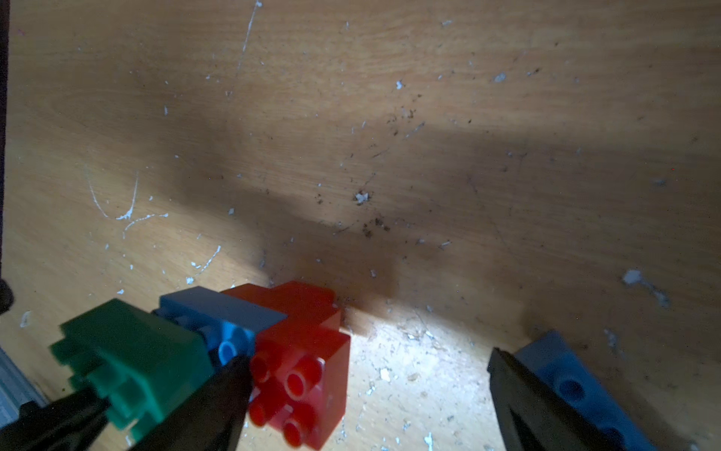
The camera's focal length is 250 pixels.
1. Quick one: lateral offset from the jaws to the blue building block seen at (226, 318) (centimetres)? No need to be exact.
Best guess: 5 centimetres to the left.
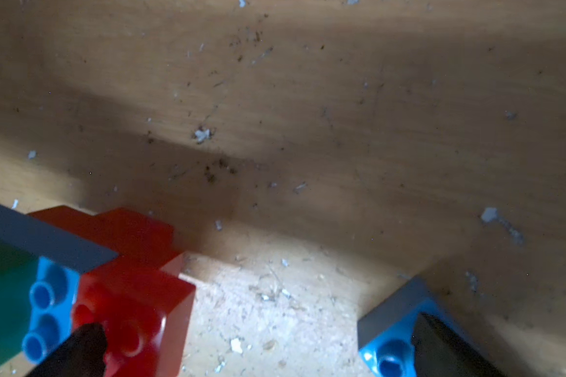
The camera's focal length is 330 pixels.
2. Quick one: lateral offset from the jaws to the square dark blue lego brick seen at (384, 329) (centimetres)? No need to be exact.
Best guess: 4 centimetres to the right.
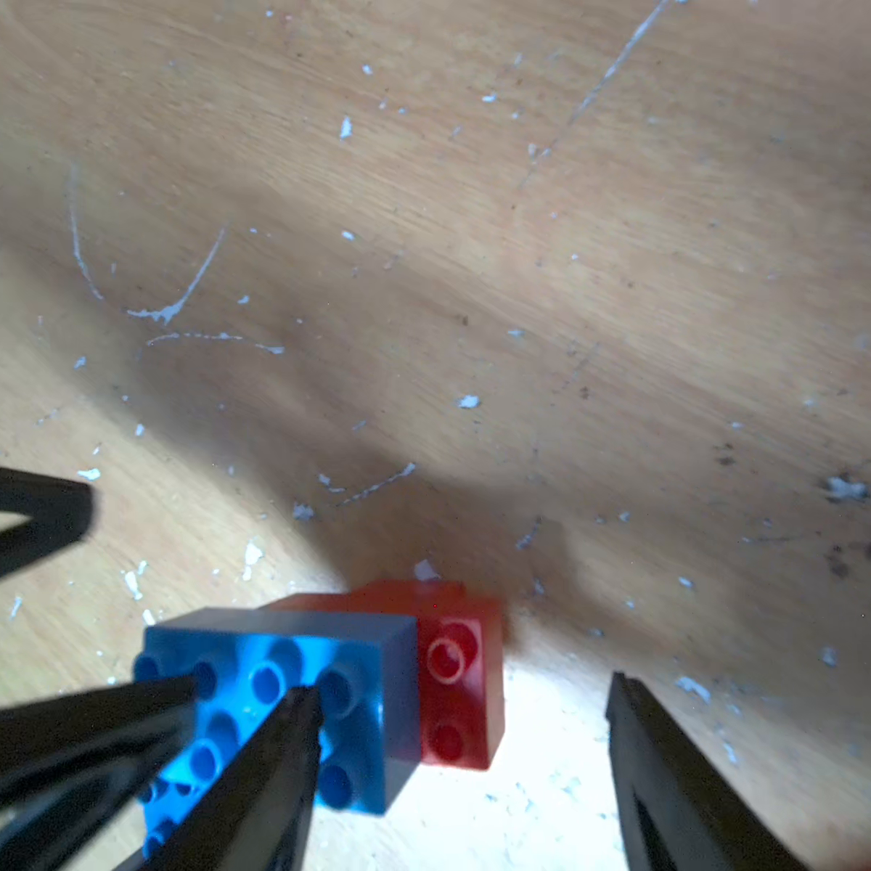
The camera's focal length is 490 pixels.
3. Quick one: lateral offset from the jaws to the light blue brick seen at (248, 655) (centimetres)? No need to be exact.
Best guess: 4 centimetres to the left.
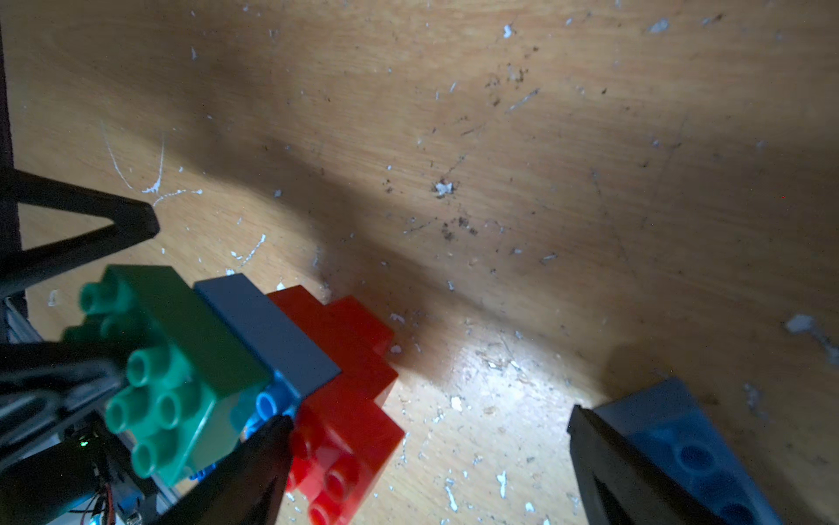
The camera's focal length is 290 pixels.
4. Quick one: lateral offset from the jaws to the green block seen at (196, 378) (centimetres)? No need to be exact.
Best guess: 6 centimetres to the left.
